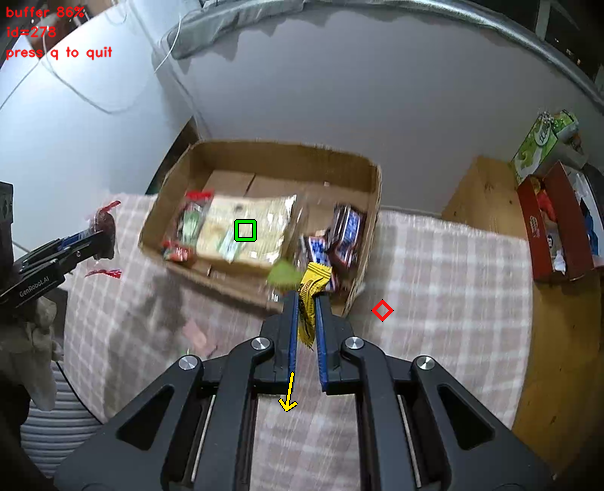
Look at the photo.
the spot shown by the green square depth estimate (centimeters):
24.2
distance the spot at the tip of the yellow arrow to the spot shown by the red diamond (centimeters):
14.8
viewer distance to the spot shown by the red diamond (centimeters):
22.5
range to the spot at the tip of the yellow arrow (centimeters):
19.7
